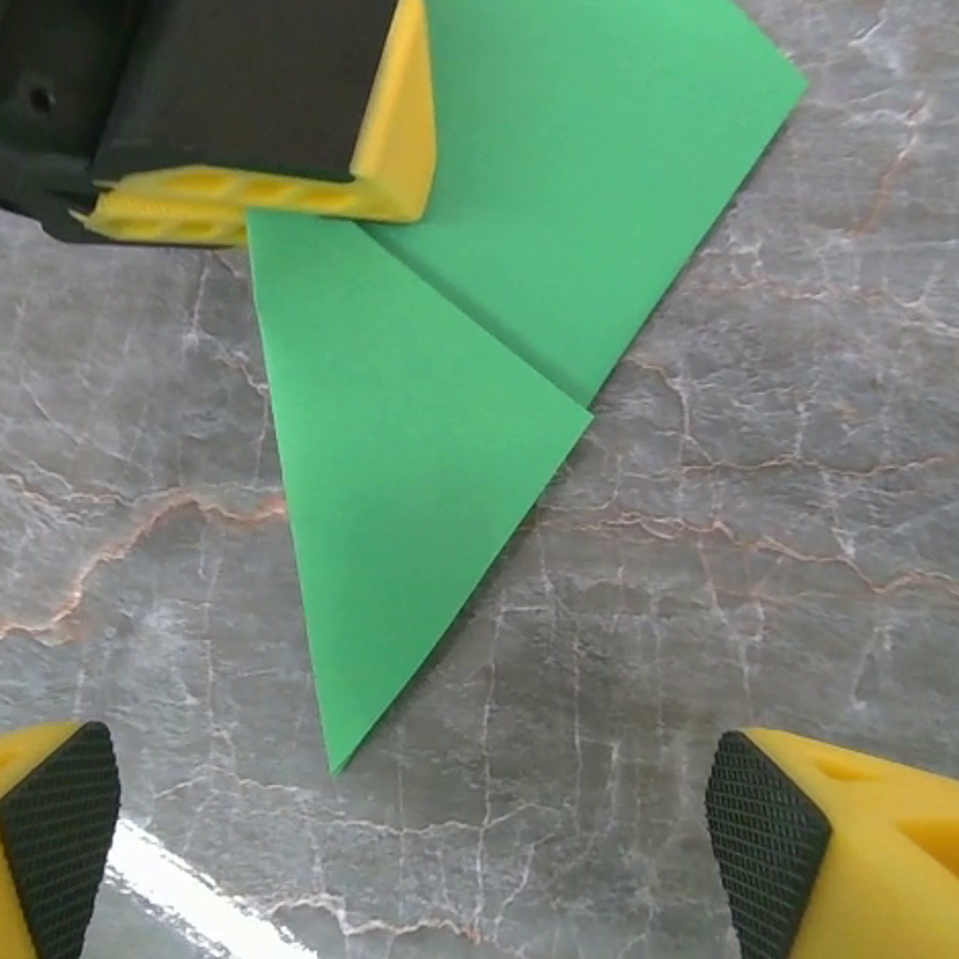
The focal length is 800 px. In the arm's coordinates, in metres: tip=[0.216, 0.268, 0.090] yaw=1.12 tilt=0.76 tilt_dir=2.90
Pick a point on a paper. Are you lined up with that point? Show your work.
Paper: at (399, 489)
Spot straight below the gripper: (483, 733)
Error right in the image ≈ -0.015 m
Error up in the image ≈ 0.048 m
Image right, in the arm's axes = (cos(yaw), sin(yaw)) = (cos(1.12), sin(1.12)) = (0.436, 0.900)
Image up, in the arm's axes = (-sin(yaw), cos(yaw)) = (-0.900, 0.436)
Move = error right × image right + error up × image up = -0.015 × (0.436, 0.900) + 0.048 × (-0.900, 0.436) = (-0.050, 0.007) m
New position = tip + move = (0.216, 0.268) + (-0.050, 0.007) = (0.166, 0.275) m
Length of the move = √((-0.050)² + 0.007²) = 0.050 m
Lined up (within 0.02 m)? 0.050 ≥ 0.02, so no
